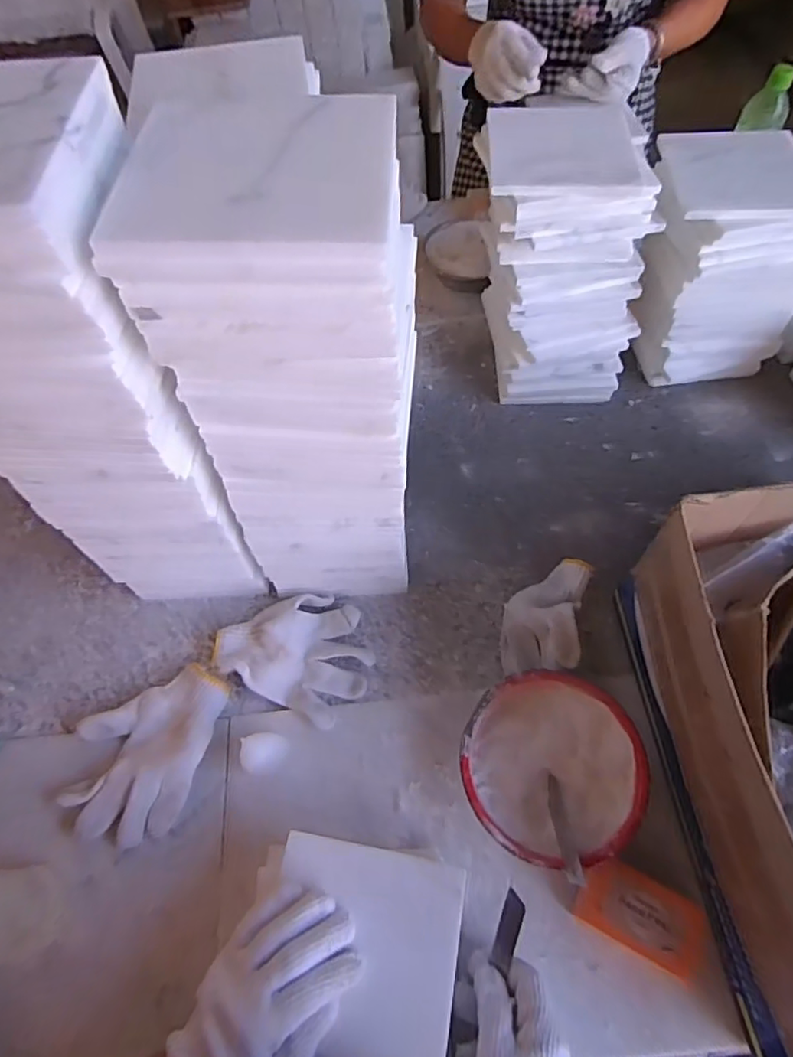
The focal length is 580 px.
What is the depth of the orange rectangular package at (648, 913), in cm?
49.5
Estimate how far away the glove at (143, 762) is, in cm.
57.8
